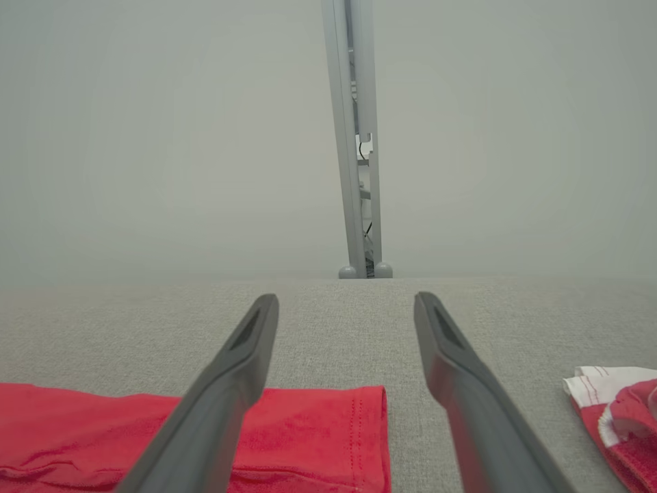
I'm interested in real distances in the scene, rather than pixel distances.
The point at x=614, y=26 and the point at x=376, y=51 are 36.4 cm apart.
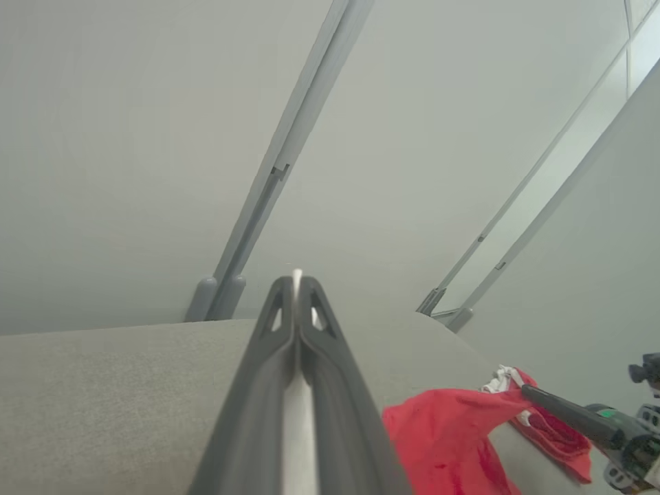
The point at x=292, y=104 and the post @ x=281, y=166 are 10.9 cm apart.
